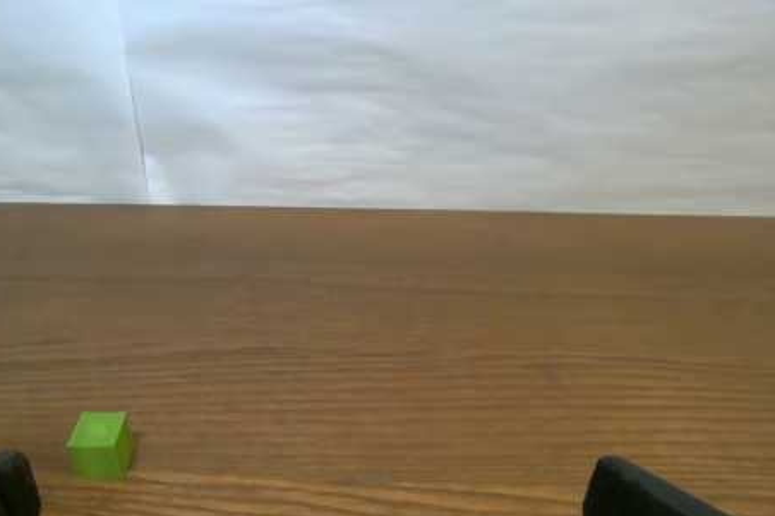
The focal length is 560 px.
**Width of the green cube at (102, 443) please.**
Roughly 3.5 centimetres.

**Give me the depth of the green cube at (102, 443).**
Roughly 30.7 centimetres.

